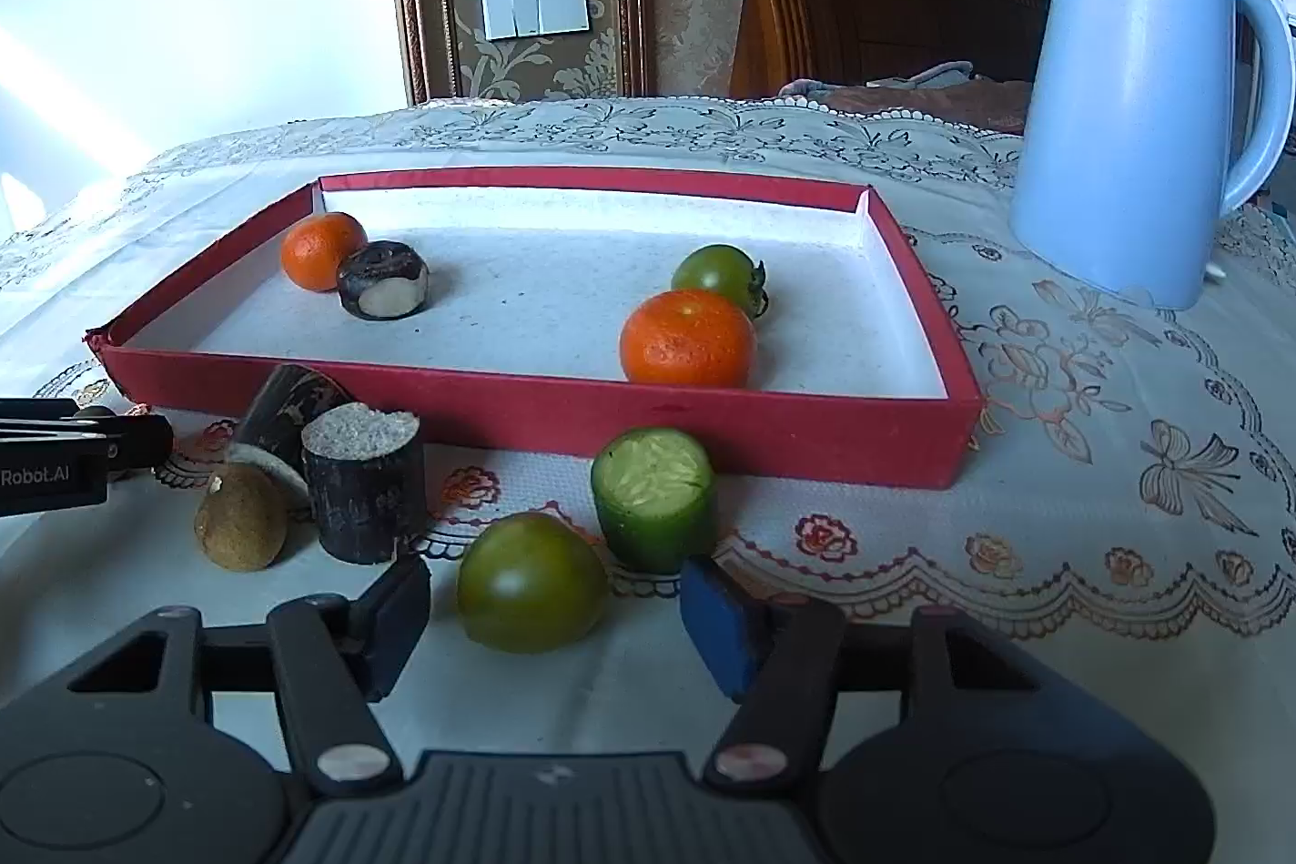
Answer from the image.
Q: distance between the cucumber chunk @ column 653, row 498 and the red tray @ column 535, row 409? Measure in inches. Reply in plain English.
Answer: Somewhere around 2.0 in.
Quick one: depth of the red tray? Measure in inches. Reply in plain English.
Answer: Depth: 7.8 in.
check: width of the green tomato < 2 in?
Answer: Yes
